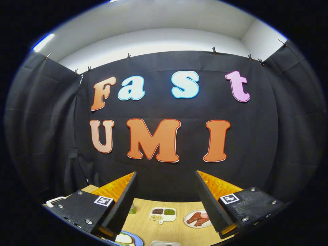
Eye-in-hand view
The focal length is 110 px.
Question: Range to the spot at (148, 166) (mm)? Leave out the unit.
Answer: 717

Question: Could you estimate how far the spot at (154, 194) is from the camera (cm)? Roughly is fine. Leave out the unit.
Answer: 69

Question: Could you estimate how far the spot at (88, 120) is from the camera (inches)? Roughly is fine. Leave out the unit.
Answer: 36

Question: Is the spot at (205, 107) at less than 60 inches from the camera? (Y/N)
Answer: Y

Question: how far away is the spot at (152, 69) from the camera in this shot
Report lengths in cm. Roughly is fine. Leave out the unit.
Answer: 79

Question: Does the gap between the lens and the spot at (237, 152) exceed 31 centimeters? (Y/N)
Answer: Y

